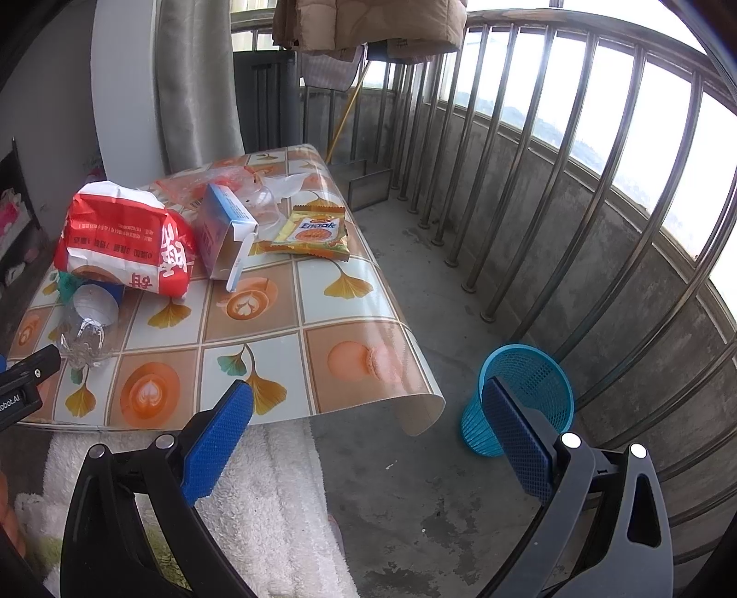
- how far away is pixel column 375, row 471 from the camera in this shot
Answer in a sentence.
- I'd say 58.2 centimetres.
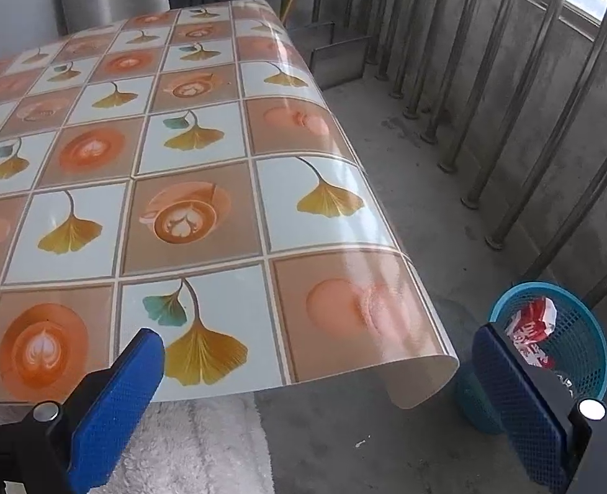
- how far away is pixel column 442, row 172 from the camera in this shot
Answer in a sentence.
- I'd say 107.9 centimetres.
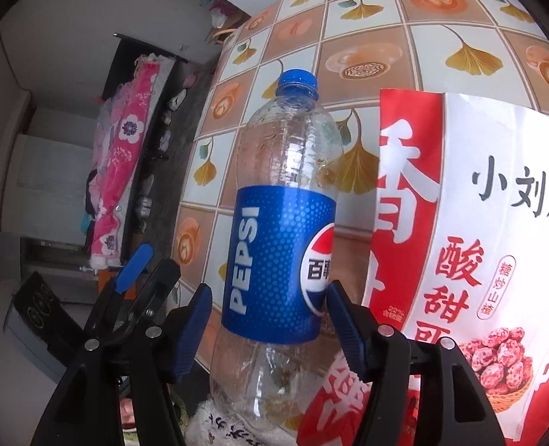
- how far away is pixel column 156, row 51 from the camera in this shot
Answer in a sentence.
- I'd say 144.8 centimetres.
